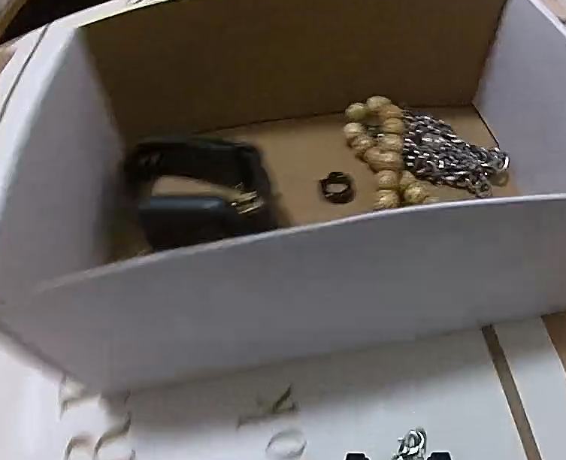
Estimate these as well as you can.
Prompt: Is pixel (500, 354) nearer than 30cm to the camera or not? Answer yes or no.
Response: Yes.

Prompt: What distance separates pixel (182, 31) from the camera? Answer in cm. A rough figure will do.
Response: 17cm.

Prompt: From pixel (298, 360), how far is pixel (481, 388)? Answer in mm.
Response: 60mm.

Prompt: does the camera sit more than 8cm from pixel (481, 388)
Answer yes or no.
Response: Yes.

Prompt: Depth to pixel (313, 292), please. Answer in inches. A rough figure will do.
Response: 4in.

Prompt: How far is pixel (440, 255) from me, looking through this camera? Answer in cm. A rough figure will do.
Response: 10cm.

